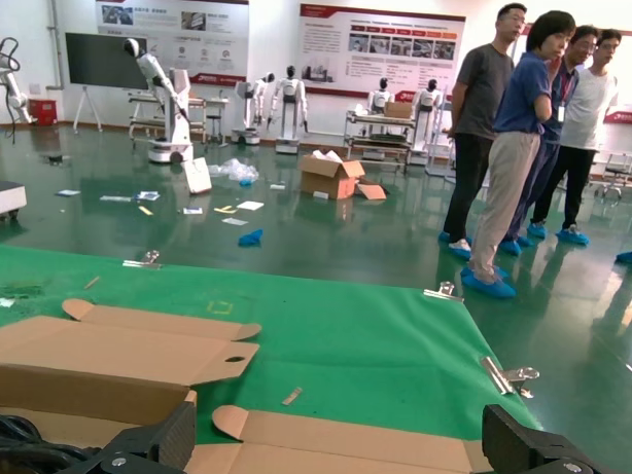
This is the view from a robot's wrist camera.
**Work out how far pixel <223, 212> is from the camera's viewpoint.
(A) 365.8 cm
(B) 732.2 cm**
(A) 365.8 cm

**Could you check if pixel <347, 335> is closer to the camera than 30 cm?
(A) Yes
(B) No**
(B) No

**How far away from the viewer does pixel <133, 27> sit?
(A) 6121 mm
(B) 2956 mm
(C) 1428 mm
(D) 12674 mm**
(A) 6121 mm

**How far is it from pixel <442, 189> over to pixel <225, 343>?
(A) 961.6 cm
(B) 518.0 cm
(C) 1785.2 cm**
(B) 518.0 cm

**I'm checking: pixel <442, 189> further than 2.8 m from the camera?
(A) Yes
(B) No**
(A) Yes

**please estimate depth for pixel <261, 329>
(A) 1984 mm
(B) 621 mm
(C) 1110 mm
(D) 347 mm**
(B) 621 mm

